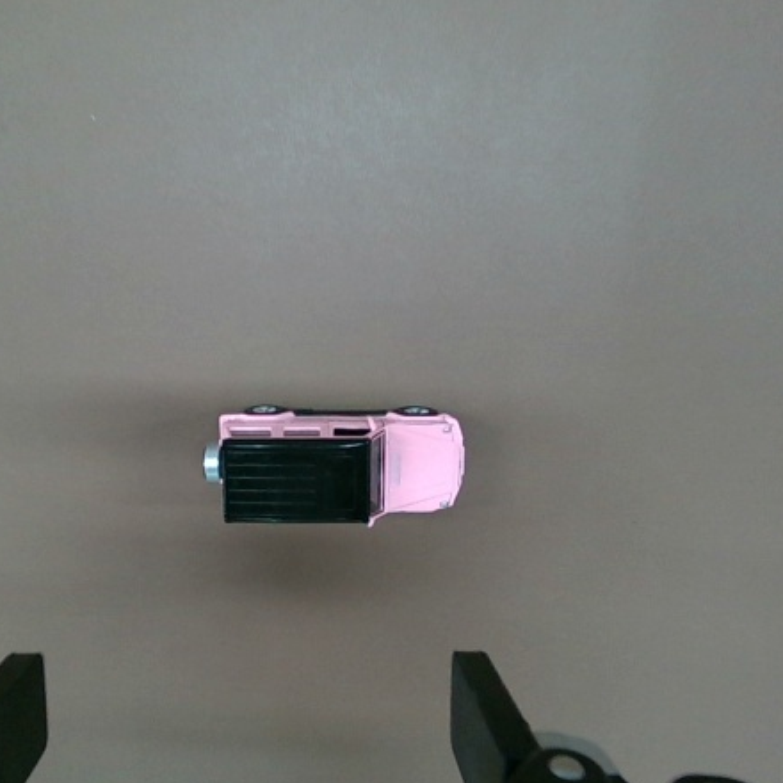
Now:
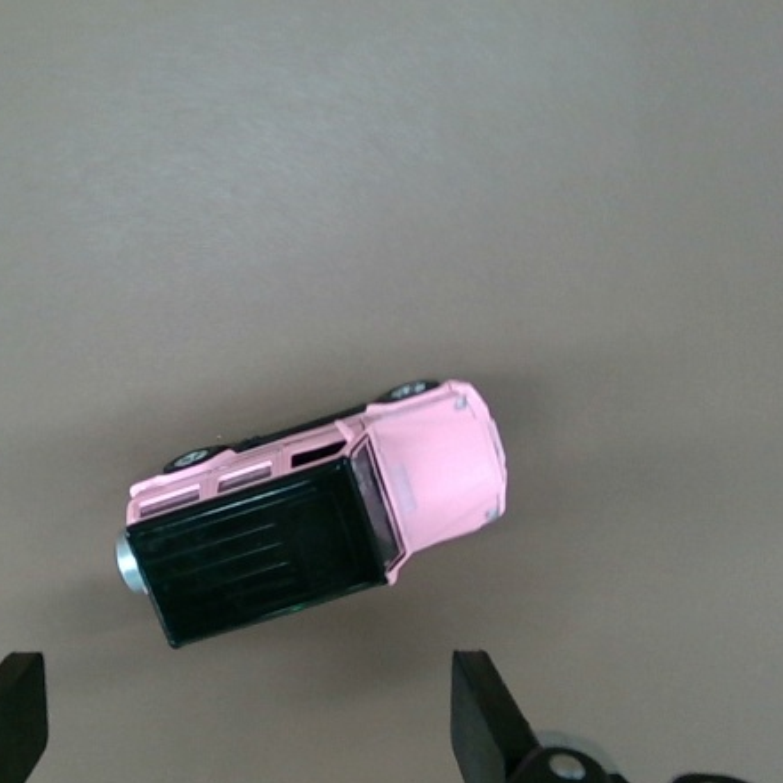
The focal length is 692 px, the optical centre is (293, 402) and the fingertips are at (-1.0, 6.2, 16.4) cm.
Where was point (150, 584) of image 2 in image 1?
[225, 478]
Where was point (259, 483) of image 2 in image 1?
[311, 438]
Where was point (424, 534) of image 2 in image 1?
[398, 503]
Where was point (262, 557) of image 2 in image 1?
[300, 483]
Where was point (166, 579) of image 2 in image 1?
[237, 478]
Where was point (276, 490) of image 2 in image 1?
[321, 445]
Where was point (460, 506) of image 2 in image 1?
[425, 492]
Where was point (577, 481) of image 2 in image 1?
[505, 500]
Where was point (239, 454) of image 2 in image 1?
[297, 417]
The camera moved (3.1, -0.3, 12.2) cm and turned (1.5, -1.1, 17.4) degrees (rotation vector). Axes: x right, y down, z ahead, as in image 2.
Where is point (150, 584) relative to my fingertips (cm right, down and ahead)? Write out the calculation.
In image 1: (225, 478)
Lens distortion: small
Without the rotation = (225, 478) rotated by (-1.5, 1.1, -17.4) degrees = (267, 511)
Parallax in x = 267 - 150 = 117 px
Pixels from centre = 267 - 293 = -26 px
Depth = (focal length * move right - pixels from centre * move ahead) / parallax = (692 * 3.1 - (-26) * 12.2) / 117 = (2145.2 - (-317.2)) / 117 = 2462.4 / 117 = 21.0 cm
Right of the camera = (x - centre x) * depth / focal length = (150 - 293) * 21.0 / 692 = -4.3 cm
Down from the camera = (y - centre y) * depth / focal length = (584 - 402) * 21.0 / 692 = 5.5 cm
From the fingertips = (right, down, depth) - fingertips = (-4.3, 5.5, 21.0) - (-1.0, 6.2, 16.4) = (-3.3, -0.7, 4.6) cm
Is that point where the fingertips would close? no
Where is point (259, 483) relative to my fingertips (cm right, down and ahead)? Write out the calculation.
In image 1: (311, 438)
Lens distortion: small
Without the rotation = (311, 438) rotated by (-1.5, 1.1, -17.4) degrees = (337, 447)
Parallax in x = 337 - 259 = 78 px
Pixels from centre = 337 - 293 = 44 px
Depth = (focal length * move right - pixels from centre * move ahead) / parallax = (692 * 3.1 - 44 * 12.2) / 78 = (2145.2 - 536.8) / 78 = 1608.4 / 78 = 20.6 cm
Right of the camera = (x - centre x) * depth / focal length = (259 - 293) * 20.6 / 692 = -1.0 cm
Down from the camera = (y - centre y) * depth / focal length = (483 - 402) * 20.6 / 692 = 2.4 cm
From the fingertips = (right, down, depth) - fingertips = (-1.0, 2.4, 20.6) - (-1.0, 6.2, 16.4) = (0.0, -3.8, 4.2) cm
Is that point where the fingertips would close? no
